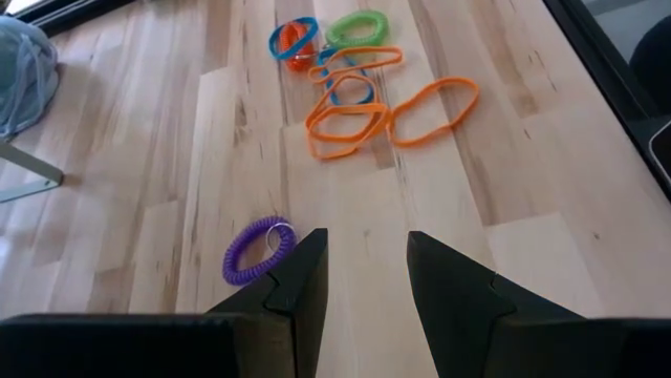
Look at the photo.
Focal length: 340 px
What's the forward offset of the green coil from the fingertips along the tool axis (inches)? 9.7 inches
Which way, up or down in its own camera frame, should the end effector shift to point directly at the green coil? up
